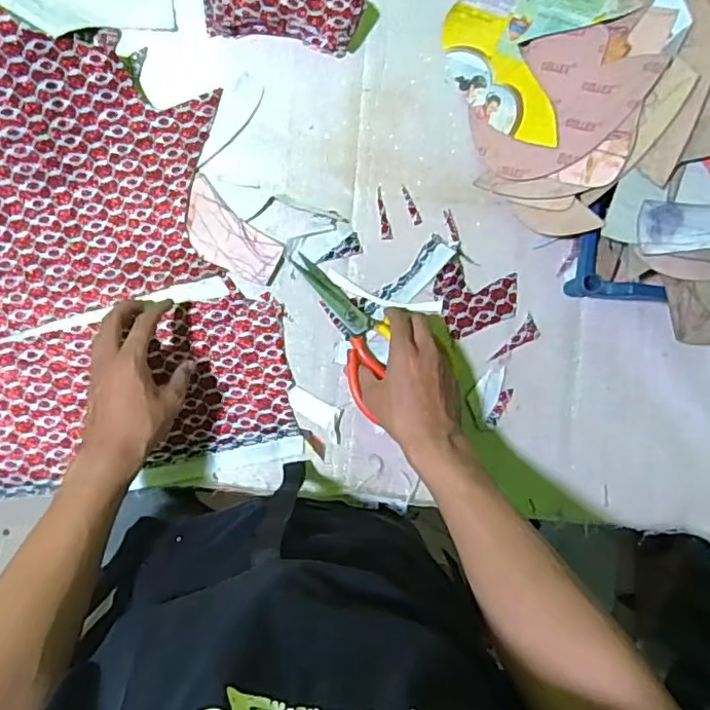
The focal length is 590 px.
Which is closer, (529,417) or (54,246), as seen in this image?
(54,246)

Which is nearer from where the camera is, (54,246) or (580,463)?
(54,246)

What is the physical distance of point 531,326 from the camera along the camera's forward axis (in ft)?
2.18

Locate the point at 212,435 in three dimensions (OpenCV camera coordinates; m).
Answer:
(-0.149, 0.083, 0.608)

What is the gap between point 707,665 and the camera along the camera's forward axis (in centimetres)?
112.0

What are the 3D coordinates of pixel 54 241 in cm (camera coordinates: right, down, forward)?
(-30.2, -11.4, 57.3)

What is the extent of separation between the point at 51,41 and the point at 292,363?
1.260 feet

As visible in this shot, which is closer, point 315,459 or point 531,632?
point 531,632

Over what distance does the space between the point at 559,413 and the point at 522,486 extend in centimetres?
9.0

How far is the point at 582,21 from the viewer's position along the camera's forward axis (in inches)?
23.29

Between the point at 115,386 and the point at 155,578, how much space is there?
16.0cm

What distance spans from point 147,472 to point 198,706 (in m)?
0.35

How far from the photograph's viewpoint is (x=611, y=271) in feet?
2.14

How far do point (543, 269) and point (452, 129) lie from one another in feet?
0.60

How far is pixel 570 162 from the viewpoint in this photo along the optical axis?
0.60m

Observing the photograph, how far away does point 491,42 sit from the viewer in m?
0.62

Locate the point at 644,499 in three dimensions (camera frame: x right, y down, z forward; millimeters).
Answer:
(324, 162, 700)

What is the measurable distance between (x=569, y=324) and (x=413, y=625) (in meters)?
0.41

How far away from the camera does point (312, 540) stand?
47.1 cm

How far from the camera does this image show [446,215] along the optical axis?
25.57 inches

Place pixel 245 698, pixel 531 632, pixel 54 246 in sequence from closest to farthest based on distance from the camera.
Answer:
pixel 245 698
pixel 531 632
pixel 54 246

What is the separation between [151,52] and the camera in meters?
0.59

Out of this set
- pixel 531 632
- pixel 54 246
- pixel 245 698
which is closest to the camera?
pixel 245 698
